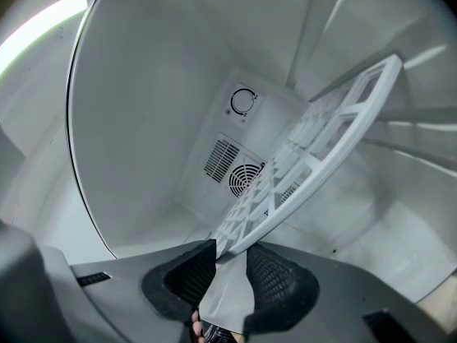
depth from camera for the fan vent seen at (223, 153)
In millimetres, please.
around 245 millimetres

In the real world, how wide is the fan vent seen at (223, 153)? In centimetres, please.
around 4.7 centimetres

